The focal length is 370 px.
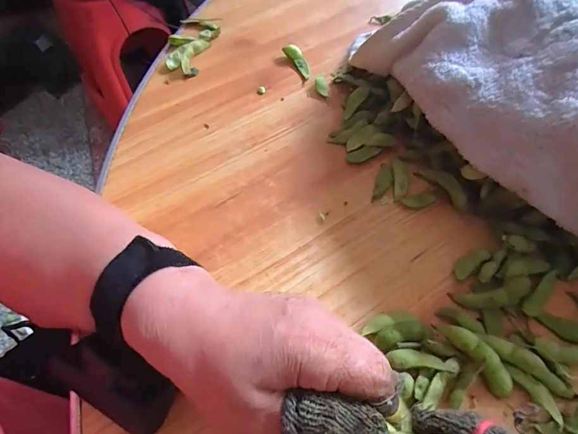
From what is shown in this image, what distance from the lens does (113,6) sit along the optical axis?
1018mm

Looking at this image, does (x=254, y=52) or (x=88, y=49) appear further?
(x=88, y=49)

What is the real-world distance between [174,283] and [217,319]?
33 mm

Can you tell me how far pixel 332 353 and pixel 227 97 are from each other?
27.7 cm

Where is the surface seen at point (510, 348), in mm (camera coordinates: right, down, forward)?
(137, 81, 229)

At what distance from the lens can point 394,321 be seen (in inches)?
9.73

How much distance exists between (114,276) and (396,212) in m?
0.21

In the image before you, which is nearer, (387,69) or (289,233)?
(289,233)

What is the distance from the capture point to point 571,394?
0.734ft

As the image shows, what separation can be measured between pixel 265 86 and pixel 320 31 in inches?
4.28

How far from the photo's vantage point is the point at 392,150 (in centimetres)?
31.9

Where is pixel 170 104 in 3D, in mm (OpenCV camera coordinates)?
(-117, -111, 366)

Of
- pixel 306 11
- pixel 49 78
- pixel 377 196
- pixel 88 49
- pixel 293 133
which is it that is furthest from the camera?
pixel 49 78

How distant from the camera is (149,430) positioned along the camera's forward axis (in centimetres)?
21.1

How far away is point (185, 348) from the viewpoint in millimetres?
171

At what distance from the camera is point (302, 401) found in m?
0.16

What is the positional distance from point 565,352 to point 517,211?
0.317 feet

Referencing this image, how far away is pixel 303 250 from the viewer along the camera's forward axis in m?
0.28

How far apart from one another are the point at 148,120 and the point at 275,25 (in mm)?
187

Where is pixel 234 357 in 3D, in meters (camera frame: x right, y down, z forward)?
(-0.024, 0.062, 0.165)

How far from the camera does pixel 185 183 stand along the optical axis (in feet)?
1.03

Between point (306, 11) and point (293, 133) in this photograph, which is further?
point (306, 11)

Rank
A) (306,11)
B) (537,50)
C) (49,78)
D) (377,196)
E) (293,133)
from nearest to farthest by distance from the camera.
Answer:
(537,50) → (377,196) → (293,133) → (306,11) → (49,78)
